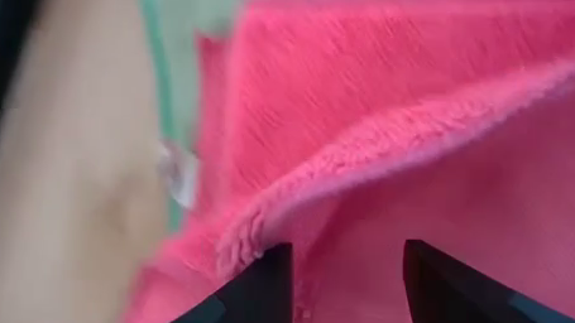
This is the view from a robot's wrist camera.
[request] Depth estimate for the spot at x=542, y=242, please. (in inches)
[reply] Somewhere near 4.5 in.
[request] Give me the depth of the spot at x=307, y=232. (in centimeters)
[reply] Somewhere near 12.2 cm.
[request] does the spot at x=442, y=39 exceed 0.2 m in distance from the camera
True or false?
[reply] false
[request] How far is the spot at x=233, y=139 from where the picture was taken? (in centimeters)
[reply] 14.5 cm, roughly.
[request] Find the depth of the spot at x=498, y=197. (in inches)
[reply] It's about 4.7 in away.
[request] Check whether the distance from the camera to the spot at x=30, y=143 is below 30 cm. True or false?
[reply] true
